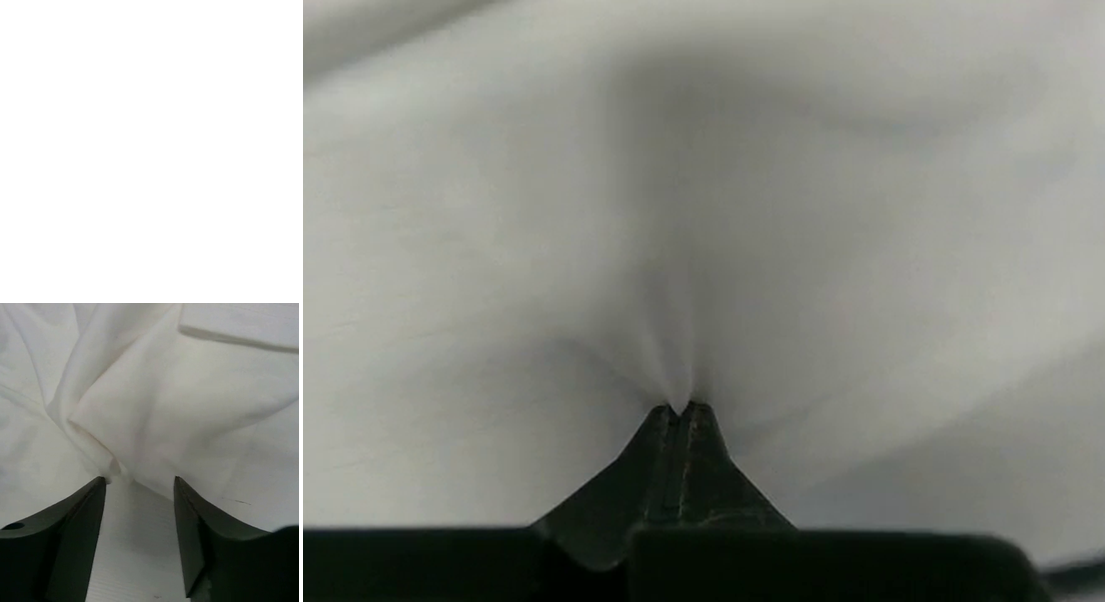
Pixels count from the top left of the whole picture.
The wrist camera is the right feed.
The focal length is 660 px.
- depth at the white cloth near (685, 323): 146 mm.
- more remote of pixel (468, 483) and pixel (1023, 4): Pixel (468, 483).
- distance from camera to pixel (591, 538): 74 mm.
